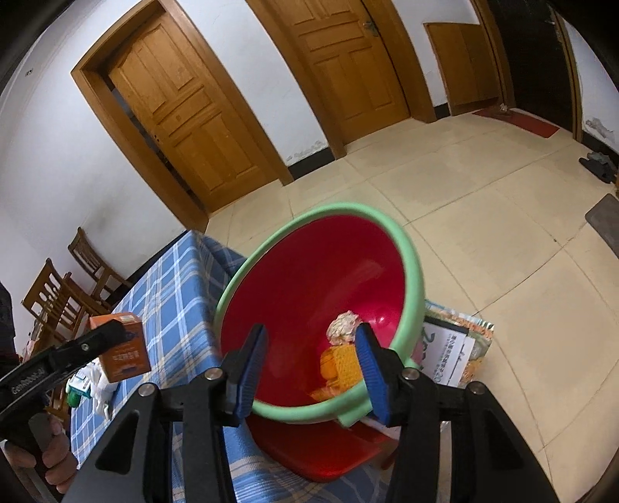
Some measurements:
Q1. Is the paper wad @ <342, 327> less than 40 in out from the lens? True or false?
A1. True.

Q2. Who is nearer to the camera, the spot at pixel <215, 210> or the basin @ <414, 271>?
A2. The basin @ <414, 271> is closest.

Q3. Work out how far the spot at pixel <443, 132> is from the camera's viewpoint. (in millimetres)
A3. That's 1357 mm.

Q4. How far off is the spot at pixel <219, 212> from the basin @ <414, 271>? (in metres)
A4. 2.134 m

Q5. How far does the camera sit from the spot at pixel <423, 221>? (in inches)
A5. 36.6 in or so.

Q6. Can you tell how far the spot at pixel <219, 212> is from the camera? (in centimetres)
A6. Around 203.6 cm.

